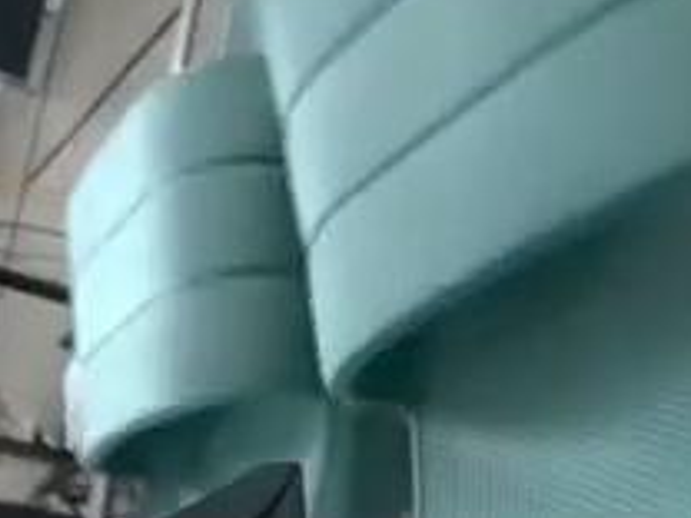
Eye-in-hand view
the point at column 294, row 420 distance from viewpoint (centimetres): 22.1
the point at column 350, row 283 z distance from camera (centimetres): 16.5
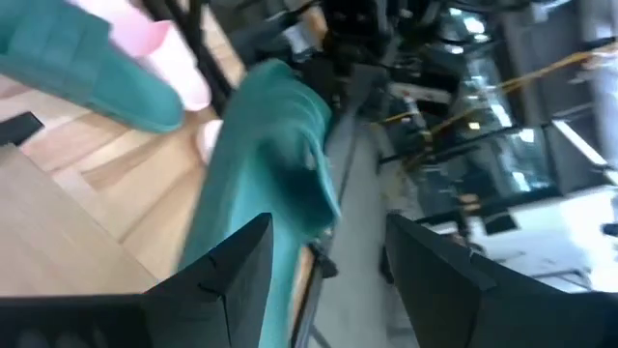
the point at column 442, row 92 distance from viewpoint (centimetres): 25.9
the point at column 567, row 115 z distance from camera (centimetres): 388.3
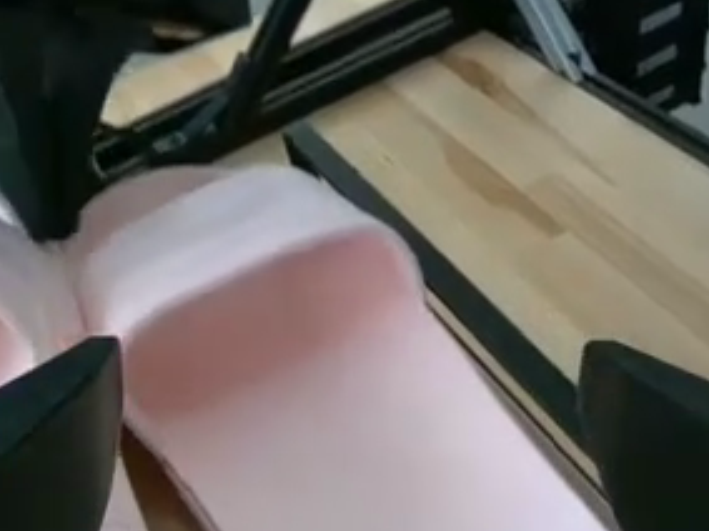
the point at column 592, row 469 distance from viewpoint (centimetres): 20.6
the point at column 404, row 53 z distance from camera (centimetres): 64.8
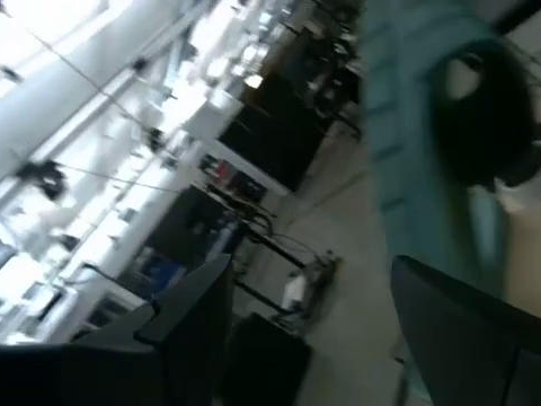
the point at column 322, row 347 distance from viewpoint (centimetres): 260.8
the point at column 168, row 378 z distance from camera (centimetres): 6.0
